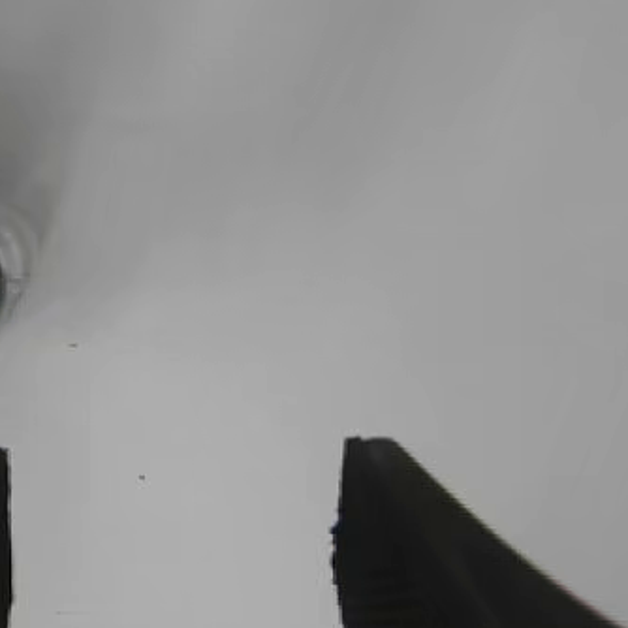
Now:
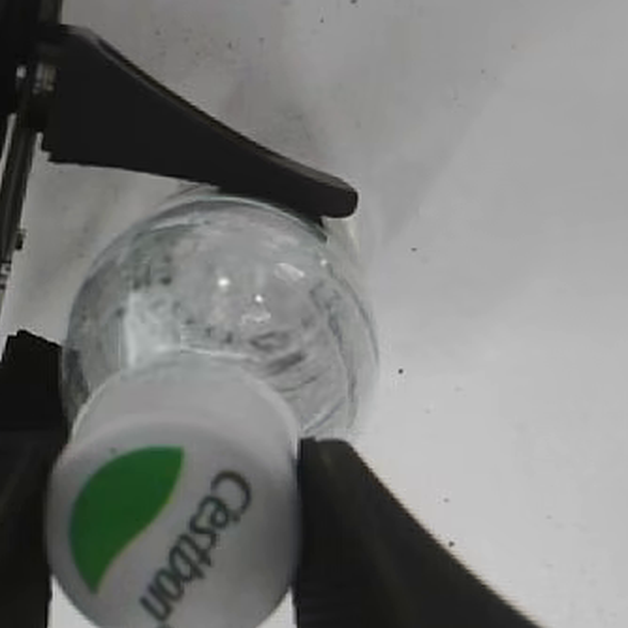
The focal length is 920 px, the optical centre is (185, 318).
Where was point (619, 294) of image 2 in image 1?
[210, 253]
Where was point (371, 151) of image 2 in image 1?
[14, 181]
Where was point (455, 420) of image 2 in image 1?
[121, 373]
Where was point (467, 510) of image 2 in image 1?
[146, 443]
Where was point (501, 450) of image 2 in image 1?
[159, 390]
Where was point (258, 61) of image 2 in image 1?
out of view
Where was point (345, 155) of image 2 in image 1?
out of view
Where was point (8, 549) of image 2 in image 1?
on the gripper
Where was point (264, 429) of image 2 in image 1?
out of view
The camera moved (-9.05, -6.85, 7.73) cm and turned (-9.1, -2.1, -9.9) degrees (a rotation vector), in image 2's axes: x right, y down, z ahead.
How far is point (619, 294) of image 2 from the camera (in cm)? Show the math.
Same point in image 1: (210, 253)
Lens distortion: small
Corrected for the turn = (210, 253) rotated by (9.1, 2.1, 9.9) degrees = (269, 112)
Shift in x = 269 - 619 = -350 px
Pixels from centre = 269 - 185 = 84 px
Depth = (focal length * move right - pixels from centre * move ahead) / shift = (920 * (-9.05) - 84 * 7.73) / (-350) = (-8326 - 649.32) / (-350) = -8975.32 / (-350) = 25.6 cm
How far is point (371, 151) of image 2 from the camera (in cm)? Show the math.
Same point in image 1: (14, 181)
Lens distortion: small
Corrected for the turn = (14, 181) rotated by (9.1, 2.1, 9.9) degrees = (82, 3)
Shift in x = 82 - 371 = -289 px
Pixels from centre = 82 - 185 = -103 px
Depth = (focal length * move right - pixels from centre * move ahead) / shift = (920 * (-9.05) - (-103) * 7.73) / (-289) = (-8326 - (-796.19)) / (-289) = -7529.81 / (-289) = 26.1 cm
